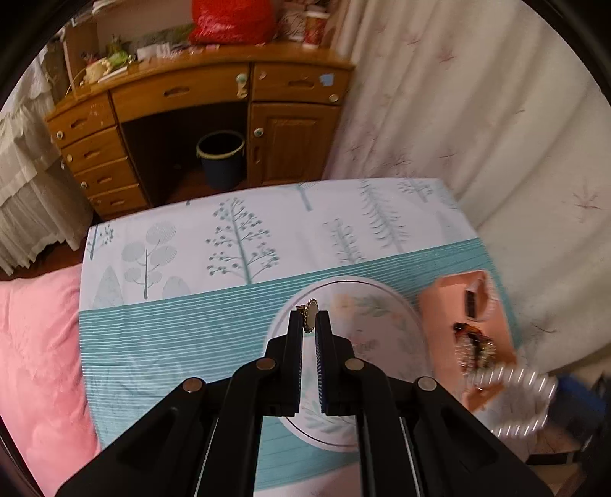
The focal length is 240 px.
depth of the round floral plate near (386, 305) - 27.2 cm
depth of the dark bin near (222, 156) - 93.2 cm
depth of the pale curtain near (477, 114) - 31.1 cm
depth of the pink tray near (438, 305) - 24.0 cm
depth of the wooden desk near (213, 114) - 94.1 cm
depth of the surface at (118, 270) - 23.1 cm
